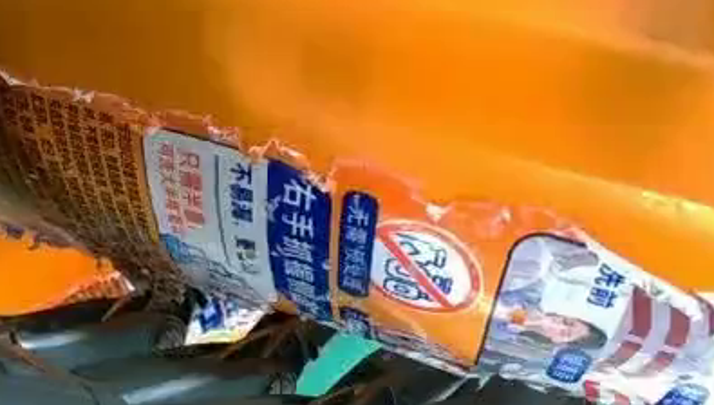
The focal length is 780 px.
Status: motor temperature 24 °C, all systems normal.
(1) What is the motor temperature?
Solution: 24 °C
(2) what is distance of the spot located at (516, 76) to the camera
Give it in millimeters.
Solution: ~87 millimetres
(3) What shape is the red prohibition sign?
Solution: A circle with a diagonal bar
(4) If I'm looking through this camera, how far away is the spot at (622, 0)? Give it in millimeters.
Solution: ~86 millimetres
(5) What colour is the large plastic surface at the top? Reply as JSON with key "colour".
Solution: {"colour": "orange"}
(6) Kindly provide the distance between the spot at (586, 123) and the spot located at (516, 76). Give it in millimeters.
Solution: ~9 millimetres
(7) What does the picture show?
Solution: A close-up of an orange plastic object with a worn, torn label printed with Chinese text and pictures, with dark gripper-like parts below it.
